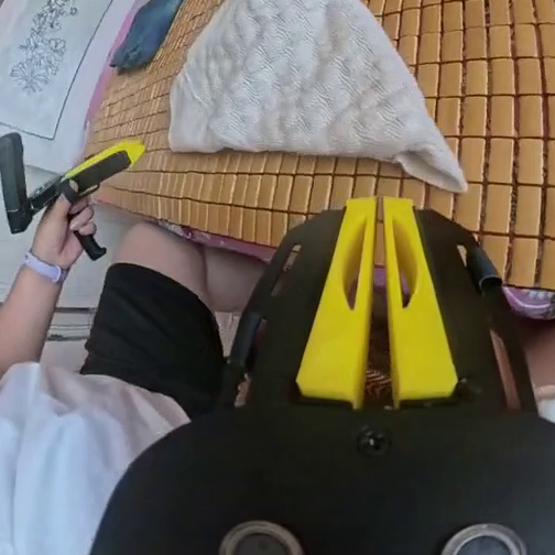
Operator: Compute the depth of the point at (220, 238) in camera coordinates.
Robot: Roughly 0.396 meters.
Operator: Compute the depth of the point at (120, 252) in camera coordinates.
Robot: Roughly 0.544 meters.
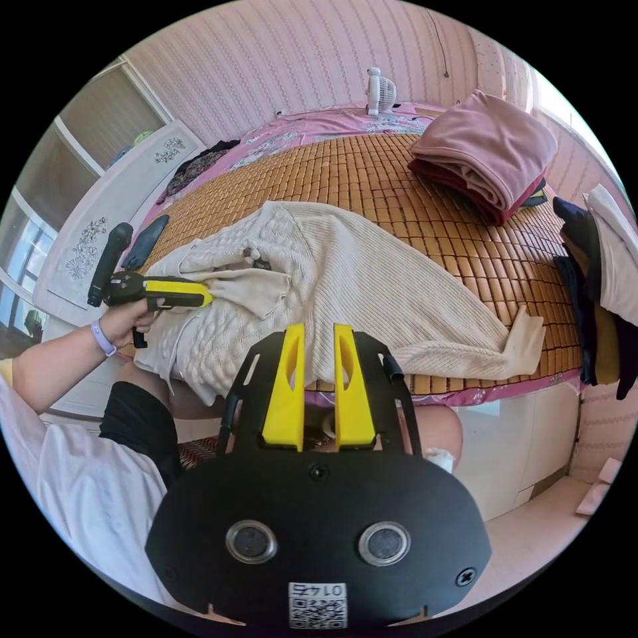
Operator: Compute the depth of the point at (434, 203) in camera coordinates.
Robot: Roughly 0.271 meters.
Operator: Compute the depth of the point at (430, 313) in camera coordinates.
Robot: Roughly 0.212 meters.
